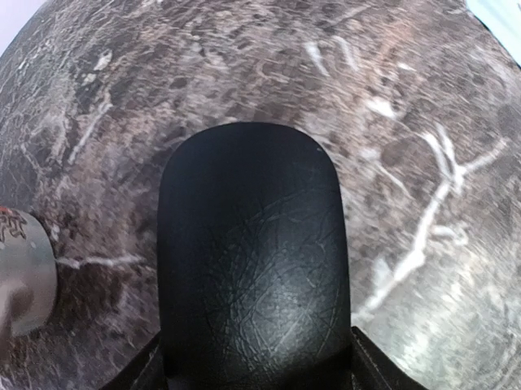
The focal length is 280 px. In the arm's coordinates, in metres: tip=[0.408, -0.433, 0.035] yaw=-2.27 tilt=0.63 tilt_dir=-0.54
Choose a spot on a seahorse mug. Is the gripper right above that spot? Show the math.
Seahorse mug: at (28, 263)
Going straight down, the gripper lands at: (260, 343)
Gap right in the picture ≈ -0.114 m
Gap up in the picture ≈ 0.025 m
Picture right, in the arm's axes = (cos(yaw), sin(yaw)) = (cos(-2.27), sin(-2.27)) = (-0.644, -0.765)
Picture up, in the arm's axes = (-sin(yaw), cos(yaw)) = (0.765, -0.644)
Move = gap right * picture right + gap up * picture up = -0.114 * (-0.644, -0.765) + 0.025 * (0.765, -0.644) = (0.093, 0.071) m
New position = tip + move = (0.408, -0.433) + (0.093, 0.071) = (0.501, -0.362) m
Distance to move = sqrt(0.093^2 + 0.071^2) = 0.117 m
Lined up (within 0.02 m)? 0.117 >= 0.02, so no
